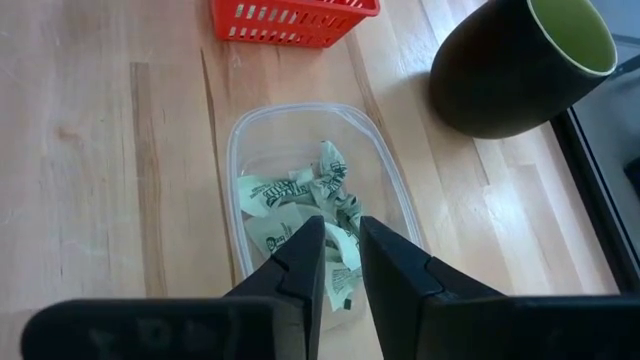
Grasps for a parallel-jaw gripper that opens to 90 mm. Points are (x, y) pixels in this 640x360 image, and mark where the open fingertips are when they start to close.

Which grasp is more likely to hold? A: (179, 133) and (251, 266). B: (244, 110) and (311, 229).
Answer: B

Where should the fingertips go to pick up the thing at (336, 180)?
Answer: [[261, 106], [310, 226]]

